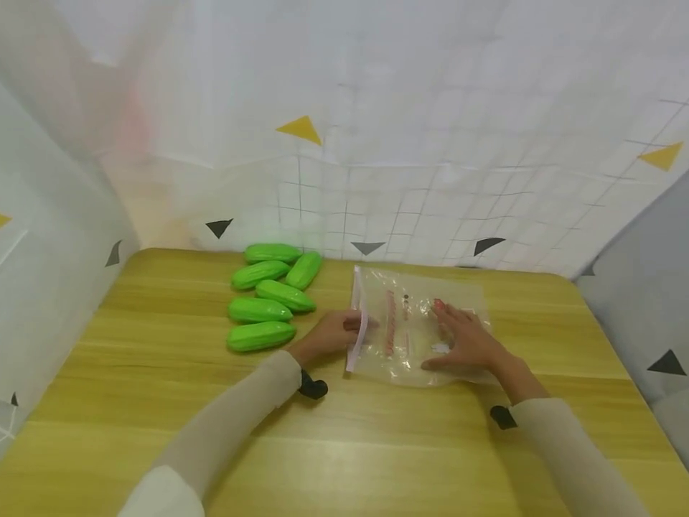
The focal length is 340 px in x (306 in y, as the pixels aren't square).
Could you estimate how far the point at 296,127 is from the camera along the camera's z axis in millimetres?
520

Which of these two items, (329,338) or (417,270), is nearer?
(329,338)

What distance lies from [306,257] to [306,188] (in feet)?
0.587

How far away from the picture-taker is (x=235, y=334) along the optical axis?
58.5 cm

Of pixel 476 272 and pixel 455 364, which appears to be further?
pixel 476 272

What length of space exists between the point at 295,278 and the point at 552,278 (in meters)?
0.608

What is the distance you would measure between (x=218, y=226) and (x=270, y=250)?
12.4 centimetres

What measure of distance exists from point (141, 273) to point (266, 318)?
1.017 ft

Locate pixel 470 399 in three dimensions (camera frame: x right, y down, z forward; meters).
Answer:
(0.211, 0.262, 0.585)

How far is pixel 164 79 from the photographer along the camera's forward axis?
1.415 ft

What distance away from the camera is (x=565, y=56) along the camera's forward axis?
455 millimetres

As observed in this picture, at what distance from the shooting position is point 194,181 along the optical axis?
1.983ft

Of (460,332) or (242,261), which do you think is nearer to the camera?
(460,332)

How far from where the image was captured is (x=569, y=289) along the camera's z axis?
80.8 centimetres

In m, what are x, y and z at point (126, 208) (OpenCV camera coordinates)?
(-0.425, -0.108, 0.641)

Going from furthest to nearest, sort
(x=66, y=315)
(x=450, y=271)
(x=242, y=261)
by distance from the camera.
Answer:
(x=450, y=271) → (x=242, y=261) → (x=66, y=315)

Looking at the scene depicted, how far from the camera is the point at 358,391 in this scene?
22.70 inches

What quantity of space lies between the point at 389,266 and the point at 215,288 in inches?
15.79

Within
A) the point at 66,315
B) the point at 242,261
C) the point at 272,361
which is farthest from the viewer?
the point at 242,261

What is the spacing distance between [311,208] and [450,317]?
0.357 metres

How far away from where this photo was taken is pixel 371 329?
64.3 cm

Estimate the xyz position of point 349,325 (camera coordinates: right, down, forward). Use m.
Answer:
(0.008, 0.131, 0.600)

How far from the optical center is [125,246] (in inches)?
27.34
